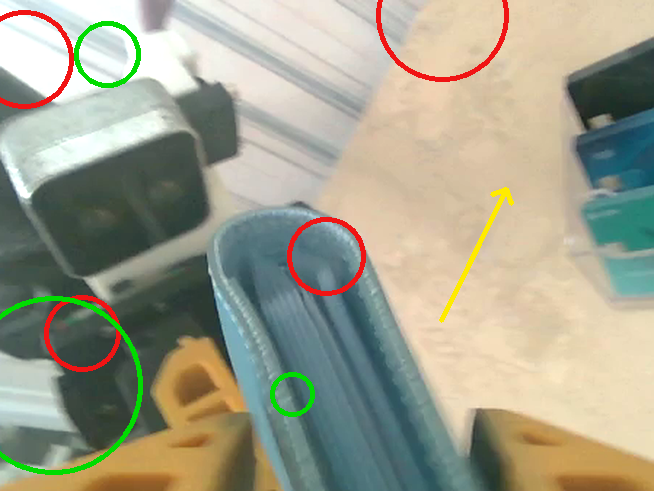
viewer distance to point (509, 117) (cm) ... 47.1
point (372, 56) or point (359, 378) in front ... point (359, 378)
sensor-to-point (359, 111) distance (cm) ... 78.2
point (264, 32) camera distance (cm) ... 70.5
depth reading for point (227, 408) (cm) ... 15.8
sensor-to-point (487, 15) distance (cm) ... 55.3
